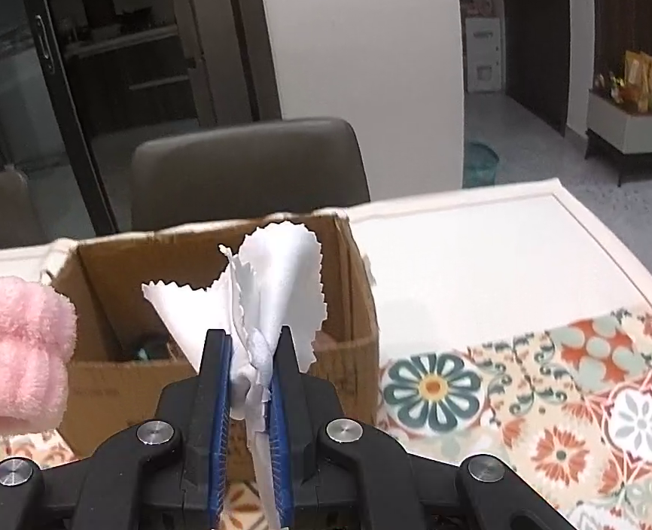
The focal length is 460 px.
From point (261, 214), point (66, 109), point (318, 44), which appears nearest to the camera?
point (261, 214)

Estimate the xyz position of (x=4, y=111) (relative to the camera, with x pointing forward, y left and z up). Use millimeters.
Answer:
(1368, 1196, 568)

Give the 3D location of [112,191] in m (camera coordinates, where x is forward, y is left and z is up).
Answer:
(2.499, 1.247, 0.422)

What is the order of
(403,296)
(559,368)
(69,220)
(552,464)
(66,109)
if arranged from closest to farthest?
(552,464) < (559,368) < (403,296) < (66,109) < (69,220)

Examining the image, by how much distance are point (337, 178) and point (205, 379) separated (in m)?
0.618

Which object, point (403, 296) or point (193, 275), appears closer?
point (193, 275)

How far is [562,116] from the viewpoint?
101.71 inches

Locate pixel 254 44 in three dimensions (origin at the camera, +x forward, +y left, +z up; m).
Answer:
(1.244, 0.194, 0.647)

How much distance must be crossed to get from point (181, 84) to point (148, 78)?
0.257 m

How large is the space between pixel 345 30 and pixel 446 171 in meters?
0.583

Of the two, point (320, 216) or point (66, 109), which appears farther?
point (66, 109)

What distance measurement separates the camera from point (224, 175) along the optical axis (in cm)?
69.2

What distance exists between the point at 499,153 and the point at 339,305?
7.764 ft

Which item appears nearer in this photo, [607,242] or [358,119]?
[607,242]

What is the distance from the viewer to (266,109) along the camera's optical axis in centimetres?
137.2

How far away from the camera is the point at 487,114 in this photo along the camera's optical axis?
117.97 inches

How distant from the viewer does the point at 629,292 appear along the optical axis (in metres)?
0.465

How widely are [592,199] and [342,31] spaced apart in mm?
1519

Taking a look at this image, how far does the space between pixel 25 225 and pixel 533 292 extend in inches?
30.37

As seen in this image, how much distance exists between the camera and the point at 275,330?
124 mm

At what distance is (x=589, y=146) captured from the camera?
7.570 ft

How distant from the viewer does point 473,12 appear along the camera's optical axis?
3.167 metres

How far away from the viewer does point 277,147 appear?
68.6 centimetres
